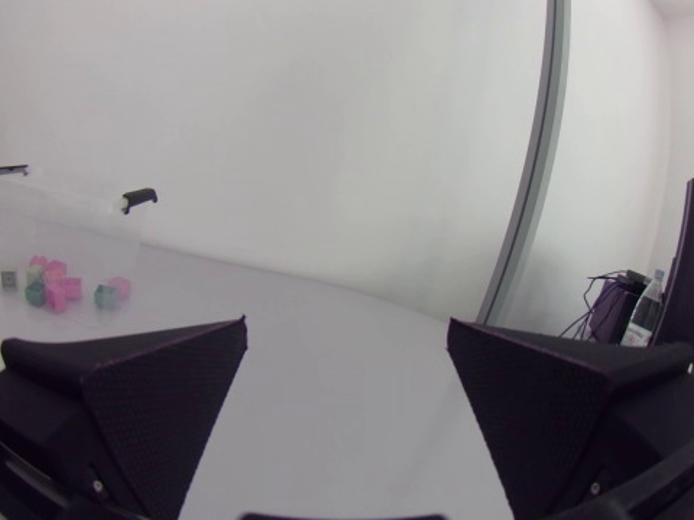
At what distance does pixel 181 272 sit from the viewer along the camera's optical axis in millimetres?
628

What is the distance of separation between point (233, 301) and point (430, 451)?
1.382 feet

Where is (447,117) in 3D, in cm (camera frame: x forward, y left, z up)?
(79.0, -26.8, 37.8)

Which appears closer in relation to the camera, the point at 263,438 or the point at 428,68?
the point at 263,438

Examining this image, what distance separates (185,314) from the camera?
475mm

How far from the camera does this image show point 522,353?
0.207ft

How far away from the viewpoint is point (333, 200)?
79.2 centimetres

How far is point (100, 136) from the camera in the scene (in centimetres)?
61.2

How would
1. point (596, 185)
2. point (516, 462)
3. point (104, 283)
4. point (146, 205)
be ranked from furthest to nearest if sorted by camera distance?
point (596, 185) → point (146, 205) → point (104, 283) → point (516, 462)

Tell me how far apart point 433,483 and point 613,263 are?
142.5 centimetres

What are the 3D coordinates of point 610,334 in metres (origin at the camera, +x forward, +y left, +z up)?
(0.718, -0.770, -0.231)

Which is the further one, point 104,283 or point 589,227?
point 589,227

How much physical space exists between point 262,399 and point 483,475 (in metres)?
0.27

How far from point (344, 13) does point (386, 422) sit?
871mm

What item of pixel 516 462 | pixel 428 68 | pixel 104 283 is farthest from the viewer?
pixel 428 68

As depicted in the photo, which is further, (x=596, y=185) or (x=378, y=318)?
(x=596, y=185)

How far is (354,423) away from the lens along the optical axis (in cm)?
34.6

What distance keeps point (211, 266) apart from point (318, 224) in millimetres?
277

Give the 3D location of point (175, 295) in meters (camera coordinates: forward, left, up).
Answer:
(0.524, 0.302, -0.065)

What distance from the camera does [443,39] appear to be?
723 mm

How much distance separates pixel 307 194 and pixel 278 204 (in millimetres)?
74

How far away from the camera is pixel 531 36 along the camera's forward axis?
76.1cm

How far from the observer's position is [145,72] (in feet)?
1.96
